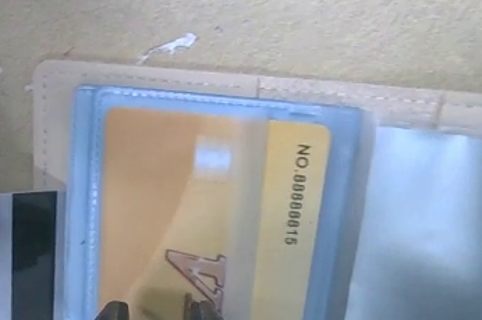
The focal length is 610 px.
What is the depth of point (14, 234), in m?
0.163
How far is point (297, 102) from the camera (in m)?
0.149
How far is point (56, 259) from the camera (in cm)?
16.6
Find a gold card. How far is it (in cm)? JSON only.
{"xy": [212, 178], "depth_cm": 15.4}
